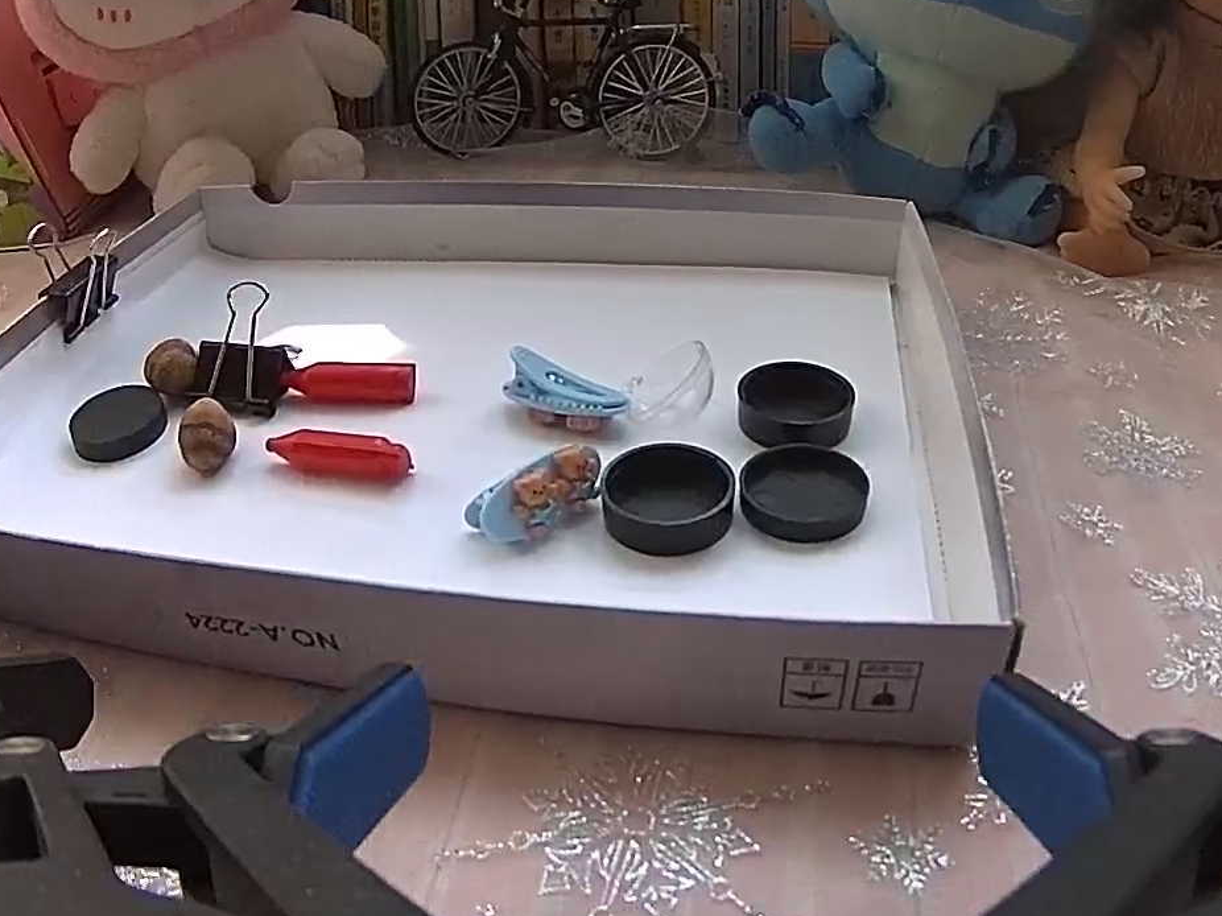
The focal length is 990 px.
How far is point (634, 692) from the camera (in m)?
0.187
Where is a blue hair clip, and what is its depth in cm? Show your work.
Pixel: (550, 486)
Edges: (483, 534), (599, 459)
Apparent span = √((599 - 483)² + (534 - 459)²) = 138 px
True span ≈ 3.6 cm
Depth = focal length × true span / apparent span = 990 × 3.6 / 138 = 25.8 cm
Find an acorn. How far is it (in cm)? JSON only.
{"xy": [206, 438], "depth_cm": 25.5}
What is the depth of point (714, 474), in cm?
25.3
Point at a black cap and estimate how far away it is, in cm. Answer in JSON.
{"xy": [118, 420], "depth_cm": 26.7}
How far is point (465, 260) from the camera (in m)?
0.379
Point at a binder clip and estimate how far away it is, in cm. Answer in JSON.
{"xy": [81, 289], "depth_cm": 29.7}
